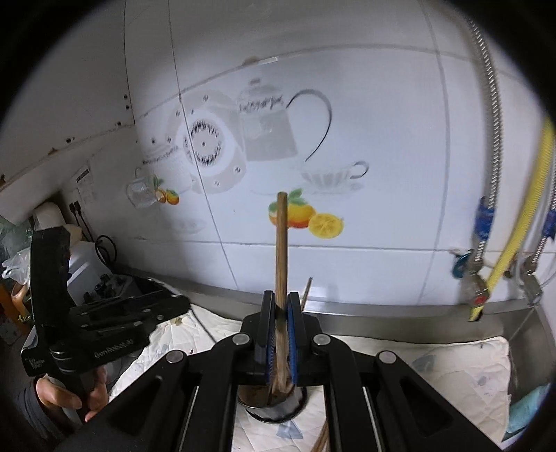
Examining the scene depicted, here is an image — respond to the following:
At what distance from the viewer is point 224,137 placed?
0.822ft

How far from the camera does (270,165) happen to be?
254 millimetres

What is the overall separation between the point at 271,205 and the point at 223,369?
0.787 ft

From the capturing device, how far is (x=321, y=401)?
11.15 inches

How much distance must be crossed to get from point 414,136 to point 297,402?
391 mm

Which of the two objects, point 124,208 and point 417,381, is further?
point 124,208

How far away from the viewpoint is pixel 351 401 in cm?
4.8

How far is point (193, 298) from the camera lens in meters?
0.441

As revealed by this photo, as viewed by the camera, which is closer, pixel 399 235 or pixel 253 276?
pixel 399 235

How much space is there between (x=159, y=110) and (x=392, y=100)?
323mm

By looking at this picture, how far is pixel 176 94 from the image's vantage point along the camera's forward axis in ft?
0.755

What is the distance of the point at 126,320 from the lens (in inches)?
4.98

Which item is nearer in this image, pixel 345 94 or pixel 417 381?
pixel 417 381

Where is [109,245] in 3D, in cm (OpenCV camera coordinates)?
(-53.6, 1.8, 51.7)

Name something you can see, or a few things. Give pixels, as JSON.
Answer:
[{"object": "wooden-handled utensil", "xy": [280, 243]}]

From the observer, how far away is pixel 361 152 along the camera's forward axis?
210 millimetres

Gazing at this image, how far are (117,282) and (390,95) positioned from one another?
621 mm

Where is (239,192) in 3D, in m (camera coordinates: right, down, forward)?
(-0.056, -0.067, 0.289)
